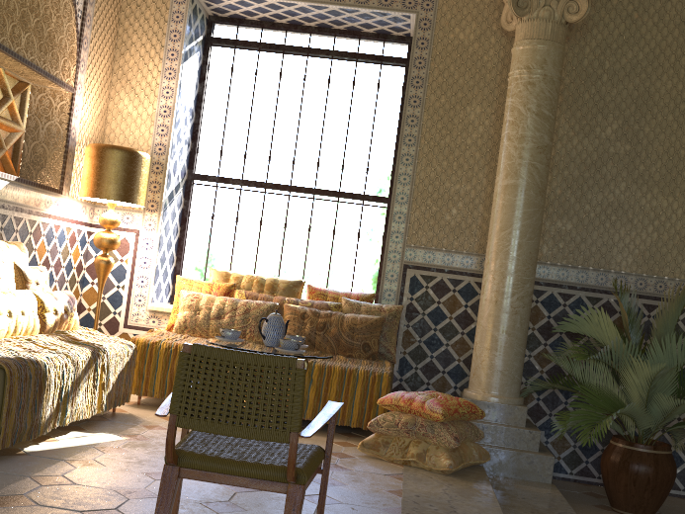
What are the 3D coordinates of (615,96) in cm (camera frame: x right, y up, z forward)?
(325, 191, 1049)

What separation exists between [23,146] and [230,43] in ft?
11.7

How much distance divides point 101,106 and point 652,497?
7.70m

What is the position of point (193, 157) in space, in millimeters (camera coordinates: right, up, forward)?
(-2012, 1336, 11834)

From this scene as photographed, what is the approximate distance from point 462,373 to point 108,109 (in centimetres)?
545

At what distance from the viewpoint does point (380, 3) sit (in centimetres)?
1075

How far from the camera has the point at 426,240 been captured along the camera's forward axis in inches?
417

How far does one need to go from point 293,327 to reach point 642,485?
404cm

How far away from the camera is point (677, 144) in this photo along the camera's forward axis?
410 inches

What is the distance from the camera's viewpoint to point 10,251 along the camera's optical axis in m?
8.27

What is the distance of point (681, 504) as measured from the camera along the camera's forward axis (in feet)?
32.3

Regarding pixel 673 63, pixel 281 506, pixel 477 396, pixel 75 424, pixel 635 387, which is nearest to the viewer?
pixel 281 506

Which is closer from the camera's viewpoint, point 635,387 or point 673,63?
point 635,387

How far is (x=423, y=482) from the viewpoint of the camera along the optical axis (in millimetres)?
7448

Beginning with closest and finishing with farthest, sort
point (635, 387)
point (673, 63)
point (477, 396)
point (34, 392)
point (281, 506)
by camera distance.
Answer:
1. point (281, 506)
2. point (34, 392)
3. point (635, 387)
4. point (477, 396)
5. point (673, 63)

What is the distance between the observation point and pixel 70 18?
9.56m

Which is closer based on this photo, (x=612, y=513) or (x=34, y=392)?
(x=34, y=392)

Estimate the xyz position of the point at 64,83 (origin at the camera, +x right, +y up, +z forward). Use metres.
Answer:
(-3.02, 1.89, 9.58)

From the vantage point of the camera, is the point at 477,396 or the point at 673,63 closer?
the point at 477,396

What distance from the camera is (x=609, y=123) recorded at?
1048 centimetres

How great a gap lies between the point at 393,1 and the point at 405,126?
1528 millimetres

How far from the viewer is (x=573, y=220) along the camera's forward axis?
34.3ft

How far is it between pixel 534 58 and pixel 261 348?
4.71 m
